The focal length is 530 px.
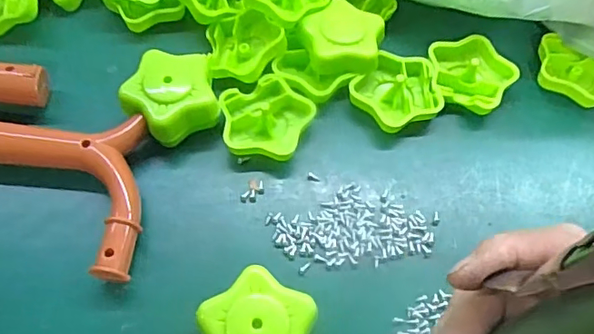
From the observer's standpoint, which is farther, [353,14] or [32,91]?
[353,14]

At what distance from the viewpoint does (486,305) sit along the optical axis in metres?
0.198

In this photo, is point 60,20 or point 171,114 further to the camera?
point 60,20

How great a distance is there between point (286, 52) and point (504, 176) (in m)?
0.186

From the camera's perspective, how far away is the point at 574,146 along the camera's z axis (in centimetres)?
39.9

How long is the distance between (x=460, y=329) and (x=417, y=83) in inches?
9.87

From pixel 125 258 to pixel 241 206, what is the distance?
82 millimetres

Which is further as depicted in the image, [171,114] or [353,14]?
[353,14]

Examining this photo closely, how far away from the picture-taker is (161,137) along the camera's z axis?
0.366 metres

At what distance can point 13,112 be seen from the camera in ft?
1.263

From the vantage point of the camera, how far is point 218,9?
0.427 m

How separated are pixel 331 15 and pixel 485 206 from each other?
0.181 metres

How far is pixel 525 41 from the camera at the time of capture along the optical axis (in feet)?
1.454

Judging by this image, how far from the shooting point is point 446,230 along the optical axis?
1.186ft

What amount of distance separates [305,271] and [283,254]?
0.018 meters

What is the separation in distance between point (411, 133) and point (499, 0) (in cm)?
11.5

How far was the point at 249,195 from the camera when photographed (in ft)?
1.204

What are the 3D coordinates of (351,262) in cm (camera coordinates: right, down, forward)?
(3.6, 6.3, 34.9)

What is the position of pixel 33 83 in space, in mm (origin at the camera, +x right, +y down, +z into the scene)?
(-182, -57, 366)

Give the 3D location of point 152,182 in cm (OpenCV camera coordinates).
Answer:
(-10.3, 1.1, 37.7)

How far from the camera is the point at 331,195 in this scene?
370mm
